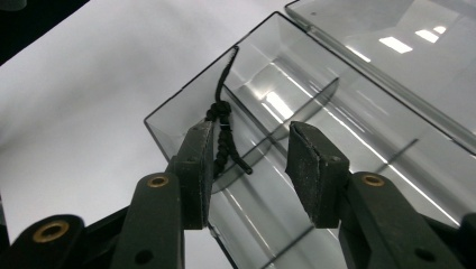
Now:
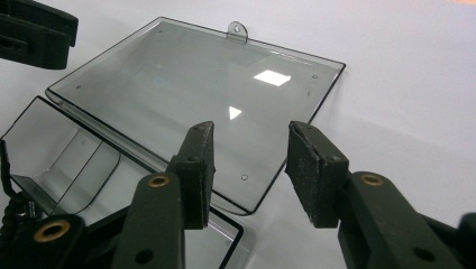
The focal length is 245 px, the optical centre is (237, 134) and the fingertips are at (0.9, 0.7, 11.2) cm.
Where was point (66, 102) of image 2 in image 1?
[310, 25]
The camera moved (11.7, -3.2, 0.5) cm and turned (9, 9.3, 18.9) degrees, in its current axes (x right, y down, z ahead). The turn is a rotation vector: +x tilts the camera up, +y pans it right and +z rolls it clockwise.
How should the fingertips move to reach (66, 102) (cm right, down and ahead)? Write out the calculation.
Same point in image 1: (310, 25)
Lens distortion: small
With the camera's turn undone = (310, 25) rotated by (-9, -9.3, -18.9) degrees = (236, 60)
Parallax in x = 236 − 66 = 170 px
Pixels from centre = 236 − 237 = -1 px
Depth = (focal length × move right − pixels from centre × move ahead) ÷ parallax = (245 × 11.7 − (-1) × 0.5) ÷ 170 = (2866.5 − (-0.5)) ÷ 170 = 2867 ÷ 170 = 16.9 cm
Right of the camera = (x − centre x) × depth ÷ focal length = (66 − 237) × 16.9 ÷ 245 = -11.8 cm
Down from the camera = (y − centre y) × depth ÷ focal length = (102 − 134) × 16.9 ÷ 245 = -2.2 cm
From the fingertips = (right, down, depth) − fingertips = (-11.8, -2.2, 16.9) − (0.9, 0.7, 11.2) = (-12.7, -2.9, 5.7) cm
Between the fingers? no
